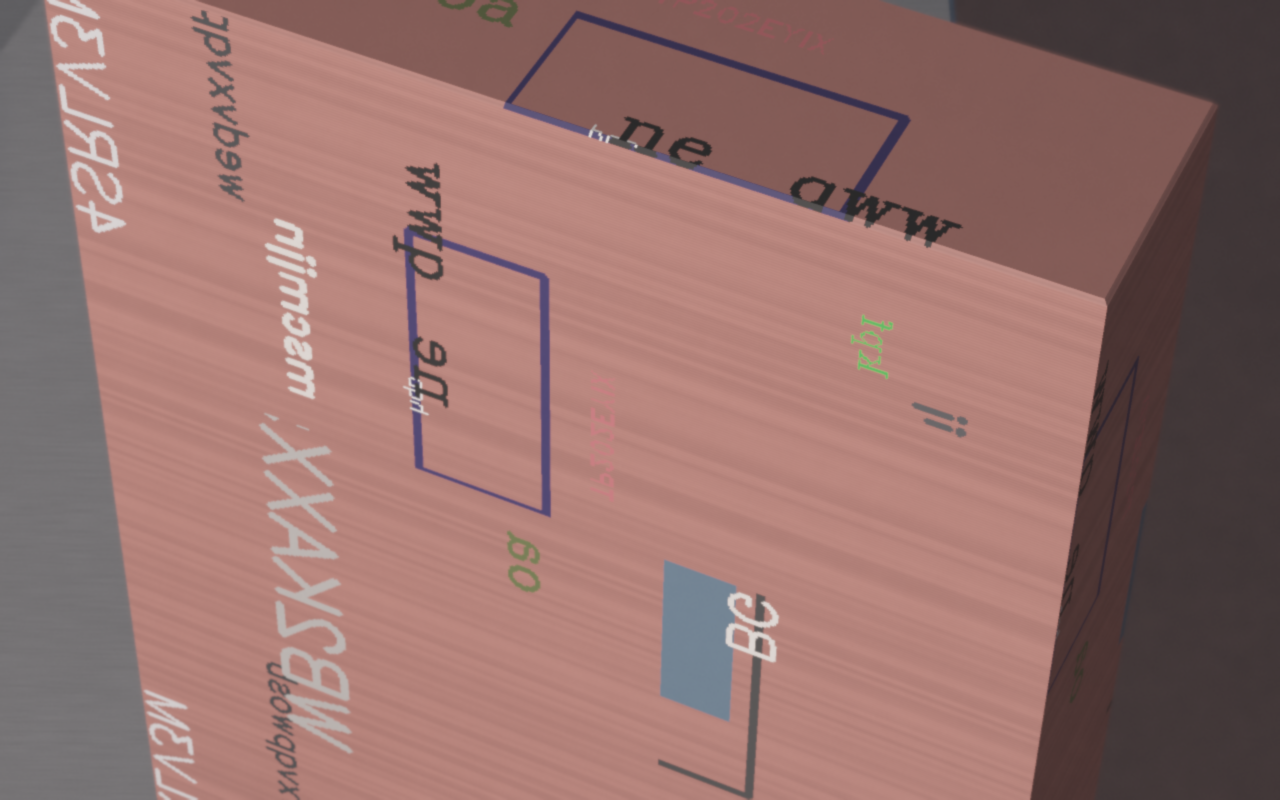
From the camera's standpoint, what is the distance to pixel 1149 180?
55.5 cm

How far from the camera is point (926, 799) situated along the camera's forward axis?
2.098ft

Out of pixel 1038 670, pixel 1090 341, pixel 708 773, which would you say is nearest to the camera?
pixel 1090 341

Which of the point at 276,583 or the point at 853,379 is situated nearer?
the point at 853,379

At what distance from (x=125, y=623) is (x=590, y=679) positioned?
0.235 m

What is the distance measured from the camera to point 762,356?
0.579 meters

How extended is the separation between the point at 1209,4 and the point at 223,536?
5.342 feet

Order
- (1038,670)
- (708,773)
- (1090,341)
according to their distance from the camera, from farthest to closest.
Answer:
1. (708,773)
2. (1038,670)
3. (1090,341)

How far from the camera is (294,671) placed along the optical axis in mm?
705

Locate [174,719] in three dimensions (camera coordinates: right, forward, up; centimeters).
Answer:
(-10.1, 73.8, -6.9)

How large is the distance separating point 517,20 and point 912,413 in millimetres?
95

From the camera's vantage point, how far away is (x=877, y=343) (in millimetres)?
564

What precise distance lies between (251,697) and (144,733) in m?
0.127

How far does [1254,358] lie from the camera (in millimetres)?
1994

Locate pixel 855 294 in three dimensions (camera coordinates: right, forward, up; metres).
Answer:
(0.035, 0.559, 0.017)

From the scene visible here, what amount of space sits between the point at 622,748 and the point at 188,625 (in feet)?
0.332

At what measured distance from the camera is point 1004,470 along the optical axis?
0.571 meters

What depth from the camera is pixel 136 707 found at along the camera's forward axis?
33.23 inches

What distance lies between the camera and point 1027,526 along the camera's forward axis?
57.7cm

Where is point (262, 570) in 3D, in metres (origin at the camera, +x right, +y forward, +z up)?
(-0.076, 0.686, -0.034)

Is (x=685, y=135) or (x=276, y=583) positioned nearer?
(x=685, y=135)

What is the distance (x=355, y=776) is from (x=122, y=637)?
0.156 meters

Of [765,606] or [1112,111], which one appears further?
[765,606]
